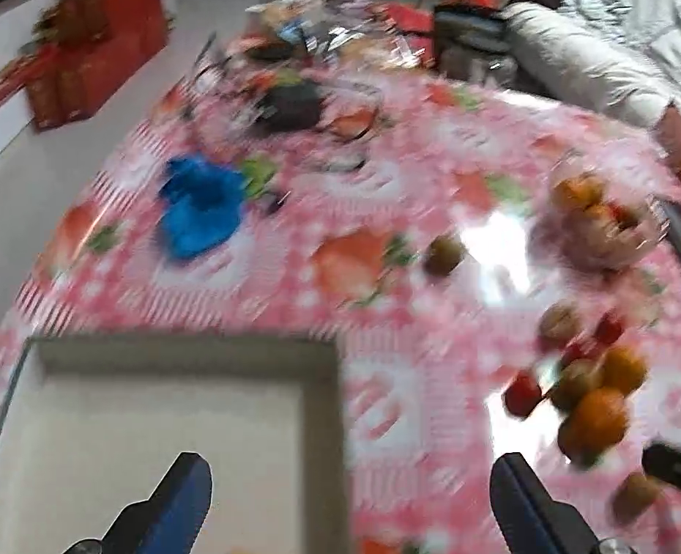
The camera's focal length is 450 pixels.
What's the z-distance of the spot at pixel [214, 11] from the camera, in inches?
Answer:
126.7
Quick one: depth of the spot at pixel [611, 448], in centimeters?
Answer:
24.0
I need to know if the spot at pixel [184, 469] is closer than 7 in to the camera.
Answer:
yes
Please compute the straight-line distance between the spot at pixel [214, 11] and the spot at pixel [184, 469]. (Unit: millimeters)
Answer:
4013
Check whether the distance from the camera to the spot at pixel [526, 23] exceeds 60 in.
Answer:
yes
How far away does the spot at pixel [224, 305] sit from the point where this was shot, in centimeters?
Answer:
31.2
